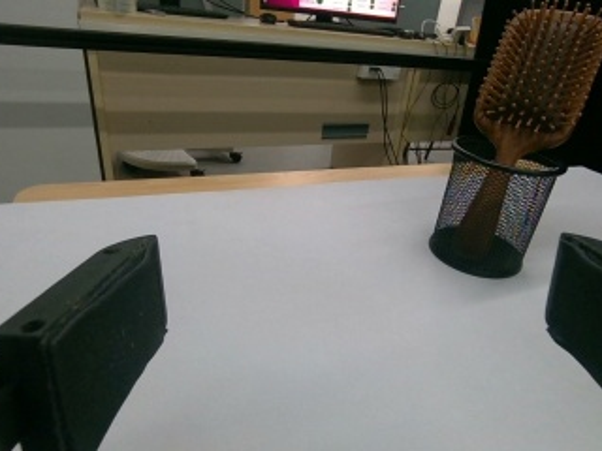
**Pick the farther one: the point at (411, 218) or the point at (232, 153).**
The point at (232, 153).

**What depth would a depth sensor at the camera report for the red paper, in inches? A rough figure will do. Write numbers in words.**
Not in view.

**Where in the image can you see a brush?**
(540, 64)

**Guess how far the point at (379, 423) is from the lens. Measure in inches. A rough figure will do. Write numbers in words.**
Eight inches.

